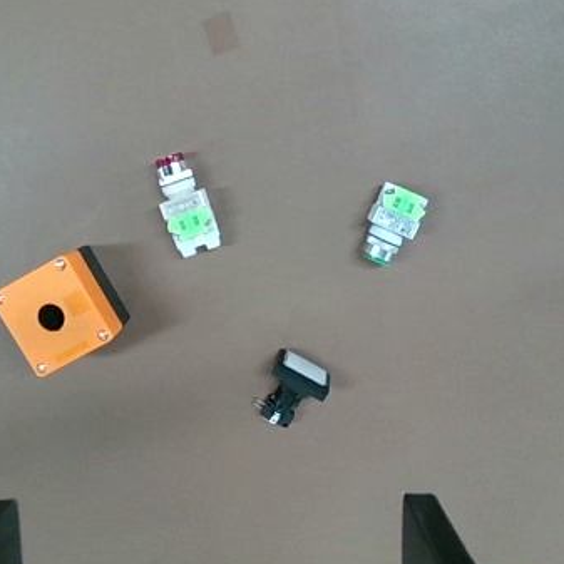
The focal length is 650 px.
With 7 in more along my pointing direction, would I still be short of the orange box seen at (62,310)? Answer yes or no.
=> Yes
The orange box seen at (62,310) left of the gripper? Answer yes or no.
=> Yes
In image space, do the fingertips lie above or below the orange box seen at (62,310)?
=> Below
